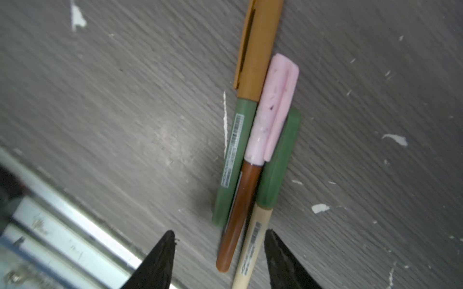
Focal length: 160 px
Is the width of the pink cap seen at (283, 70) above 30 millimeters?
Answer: No
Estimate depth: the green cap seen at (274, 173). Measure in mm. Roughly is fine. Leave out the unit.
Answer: 95
